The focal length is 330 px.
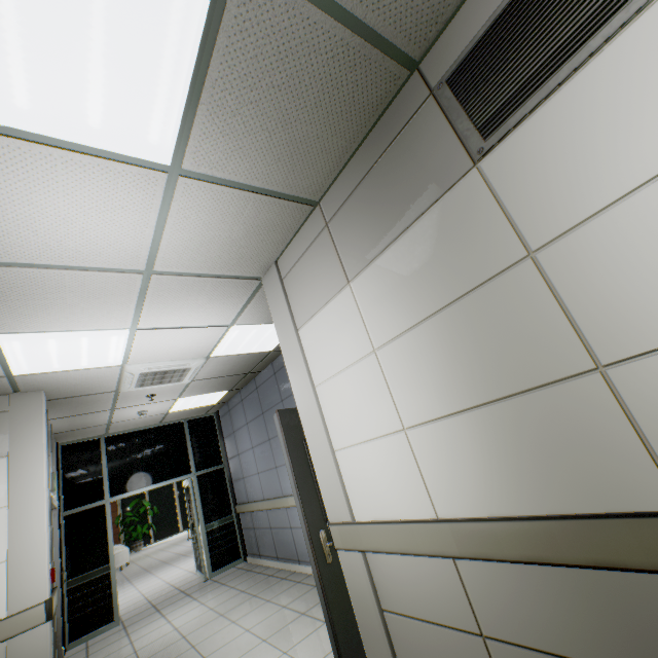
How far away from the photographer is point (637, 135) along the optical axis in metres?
1.08

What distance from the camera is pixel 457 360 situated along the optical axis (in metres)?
1.63

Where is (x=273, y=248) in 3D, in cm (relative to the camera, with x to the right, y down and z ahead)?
(-46, -68, 276)

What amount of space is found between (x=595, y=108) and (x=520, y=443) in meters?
1.30

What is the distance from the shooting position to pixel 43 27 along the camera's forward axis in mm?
1165

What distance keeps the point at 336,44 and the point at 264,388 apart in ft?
17.2

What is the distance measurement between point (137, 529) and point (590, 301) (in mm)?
20047

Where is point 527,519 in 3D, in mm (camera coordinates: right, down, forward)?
(819, 785, 1354)

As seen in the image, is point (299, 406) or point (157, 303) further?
point (157, 303)

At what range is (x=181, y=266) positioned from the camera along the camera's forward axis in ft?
8.57

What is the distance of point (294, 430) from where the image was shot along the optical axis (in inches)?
113

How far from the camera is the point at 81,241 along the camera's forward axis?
6.81 feet

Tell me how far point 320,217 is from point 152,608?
7573 mm

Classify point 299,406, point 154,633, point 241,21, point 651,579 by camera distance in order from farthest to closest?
point 154,633
point 299,406
point 241,21
point 651,579

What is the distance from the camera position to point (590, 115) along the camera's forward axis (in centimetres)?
118

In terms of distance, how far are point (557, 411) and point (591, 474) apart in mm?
238

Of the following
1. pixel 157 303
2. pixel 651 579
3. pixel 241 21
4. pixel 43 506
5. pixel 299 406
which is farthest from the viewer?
pixel 43 506

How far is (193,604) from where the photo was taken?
17.9 feet

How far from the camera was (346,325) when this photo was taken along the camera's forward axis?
2.27 metres

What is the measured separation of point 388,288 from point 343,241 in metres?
0.53

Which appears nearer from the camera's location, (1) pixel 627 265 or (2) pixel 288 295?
(1) pixel 627 265

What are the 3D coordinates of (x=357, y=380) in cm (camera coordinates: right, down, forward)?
(19, 35, 221)

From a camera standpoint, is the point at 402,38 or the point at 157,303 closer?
the point at 402,38
